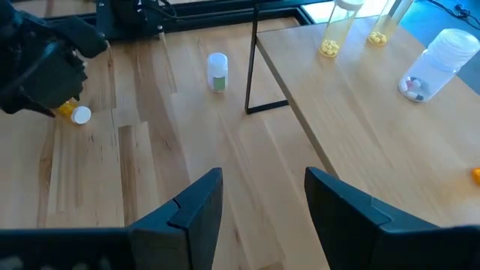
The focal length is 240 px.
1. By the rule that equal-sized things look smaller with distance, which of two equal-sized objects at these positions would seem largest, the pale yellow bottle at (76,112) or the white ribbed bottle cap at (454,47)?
the white ribbed bottle cap
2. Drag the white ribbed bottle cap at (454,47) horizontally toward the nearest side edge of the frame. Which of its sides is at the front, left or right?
right
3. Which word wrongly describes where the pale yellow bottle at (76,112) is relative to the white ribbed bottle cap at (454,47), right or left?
right
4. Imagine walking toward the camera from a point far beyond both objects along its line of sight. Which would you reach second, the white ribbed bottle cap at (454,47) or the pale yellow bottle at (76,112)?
the white ribbed bottle cap
